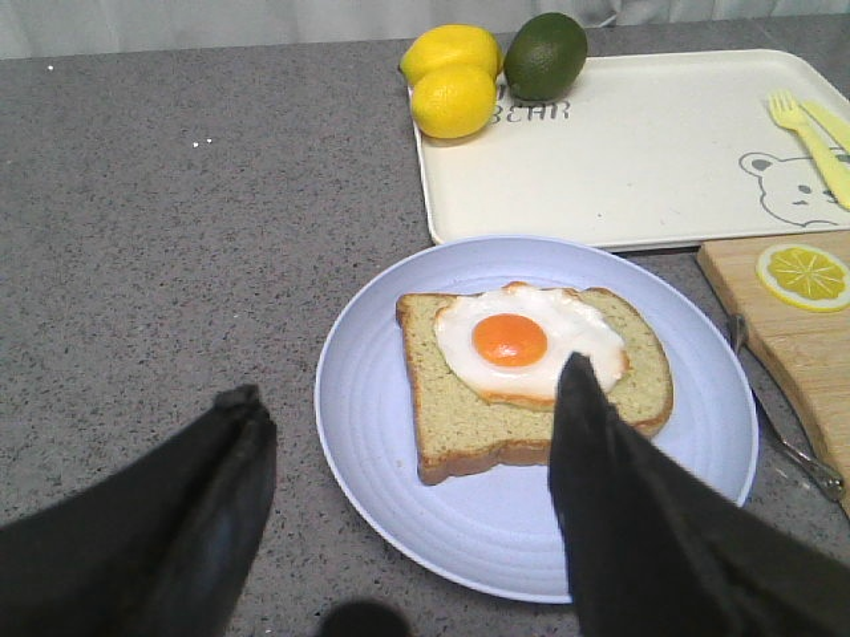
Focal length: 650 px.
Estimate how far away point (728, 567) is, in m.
0.070
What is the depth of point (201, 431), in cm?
9.4
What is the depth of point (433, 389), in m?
0.348
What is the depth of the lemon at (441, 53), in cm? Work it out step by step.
Physical span ≈ 8.5 cm
Edges: (402, 57), (500, 49)
Apparent span = √((500 − 402)² + (57 − 49)²) = 98 px
Depth = focal length × physical span / apparent span = 650 × 8.5 / 98 = 56.4 cm
